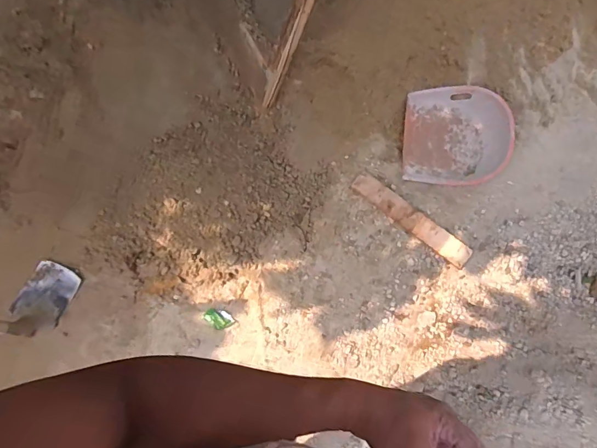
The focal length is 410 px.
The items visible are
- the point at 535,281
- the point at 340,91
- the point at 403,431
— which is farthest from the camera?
the point at 340,91

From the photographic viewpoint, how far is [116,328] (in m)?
1.495

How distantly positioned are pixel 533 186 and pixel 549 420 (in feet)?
2.793

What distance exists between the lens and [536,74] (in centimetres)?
157.5

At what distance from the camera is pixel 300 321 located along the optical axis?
1449 millimetres

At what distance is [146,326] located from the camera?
4.931 ft

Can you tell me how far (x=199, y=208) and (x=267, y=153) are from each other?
360 millimetres

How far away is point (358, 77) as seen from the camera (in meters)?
1.663

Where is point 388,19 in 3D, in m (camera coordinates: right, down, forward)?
(0.355, -0.800, 1.571)

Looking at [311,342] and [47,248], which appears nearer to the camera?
[311,342]

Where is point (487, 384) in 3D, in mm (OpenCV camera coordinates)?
(586, 497, 1194)

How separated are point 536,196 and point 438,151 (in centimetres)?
41.5

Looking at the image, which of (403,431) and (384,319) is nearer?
(403,431)

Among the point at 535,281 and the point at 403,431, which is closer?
the point at 403,431

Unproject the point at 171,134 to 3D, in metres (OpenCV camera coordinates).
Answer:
(-0.505, -0.361, 1.730)

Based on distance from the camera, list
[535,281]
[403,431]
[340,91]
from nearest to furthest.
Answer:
1. [403,431]
2. [535,281]
3. [340,91]

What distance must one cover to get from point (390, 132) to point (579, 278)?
0.886 metres

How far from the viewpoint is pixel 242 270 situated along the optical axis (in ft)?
5.043

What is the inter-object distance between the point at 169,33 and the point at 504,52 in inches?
58.48

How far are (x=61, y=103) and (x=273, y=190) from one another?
90.7cm

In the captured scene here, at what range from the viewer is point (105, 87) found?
5.817ft

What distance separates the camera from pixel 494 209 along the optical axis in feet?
4.872

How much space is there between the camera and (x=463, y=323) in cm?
134.4
